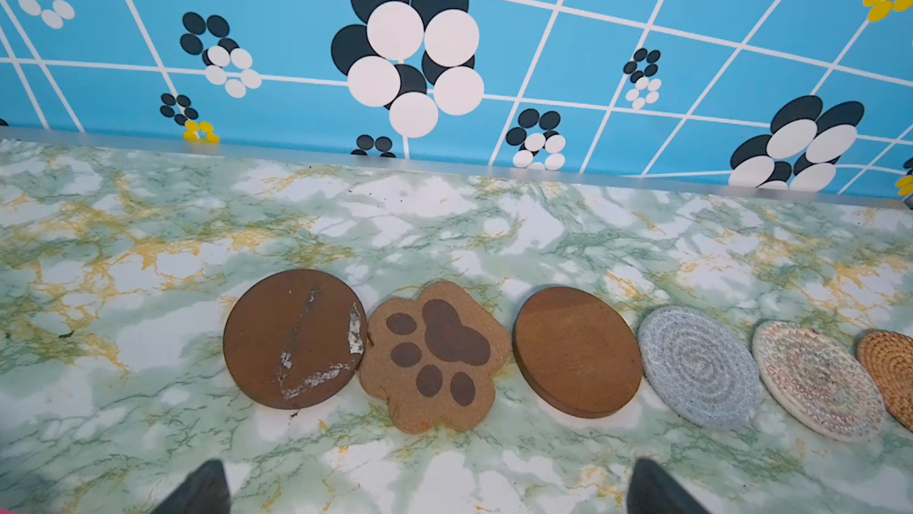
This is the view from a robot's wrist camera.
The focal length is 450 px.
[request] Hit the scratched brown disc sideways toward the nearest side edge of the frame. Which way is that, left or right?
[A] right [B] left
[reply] [B]
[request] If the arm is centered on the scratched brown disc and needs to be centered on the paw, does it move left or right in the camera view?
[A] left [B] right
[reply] [B]
